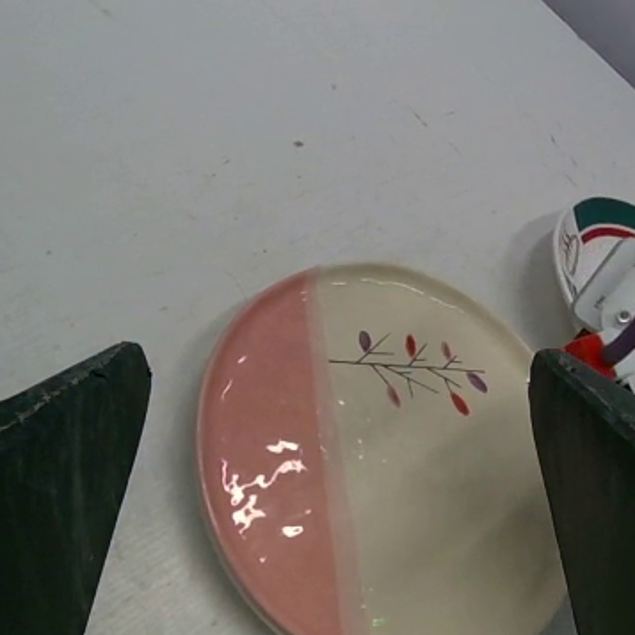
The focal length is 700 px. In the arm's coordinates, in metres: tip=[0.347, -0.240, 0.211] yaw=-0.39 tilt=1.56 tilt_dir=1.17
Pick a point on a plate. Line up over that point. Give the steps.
Plate: at (376, 504)
Going straight down, the gripper lands at: (178, 594)
Error right in the image ≈ 0.083 m
Error up in the image ≈ 0.044 m
Image right, in the arm's axes = (cos(yaw), sin(yaw)) = (cos(-0.39), sin(-0.39)) = (0.925, -0.380)
Image up, in the arm's axes = (-sin(yaw), cos(yaw)) = (0.380, 0.925)
Move = error right × image right + error up × image up = 0.083 × (0.925, -0.380) + 0.044 × (0.380, 0.925) = (0.093, 0.009) m
Target = tip + move = (0.347, -0.240) + (0.093, 0.009) = (0.440, -0.231) m
Distance to move = √(0.093² + 0.009²) = 0.093 m
Lined up before moving (within 0.02 m)? 0.093 ≥ 0.02, so no
